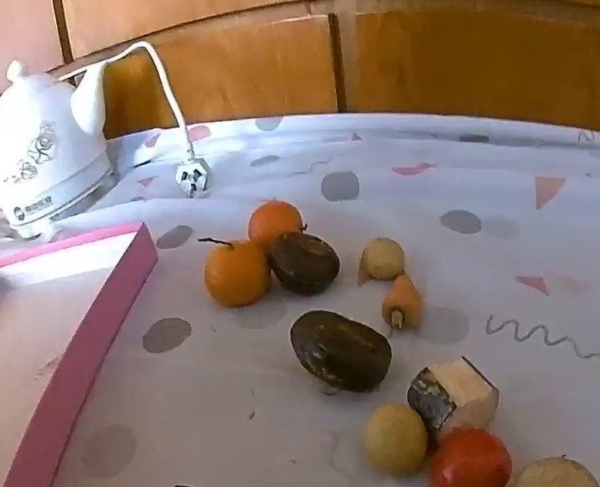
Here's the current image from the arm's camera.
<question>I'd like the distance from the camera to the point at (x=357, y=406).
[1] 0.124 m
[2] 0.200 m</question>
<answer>[2] 0.200 m</answer>
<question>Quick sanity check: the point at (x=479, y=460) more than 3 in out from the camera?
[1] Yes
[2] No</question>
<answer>[1] Yes</answer>
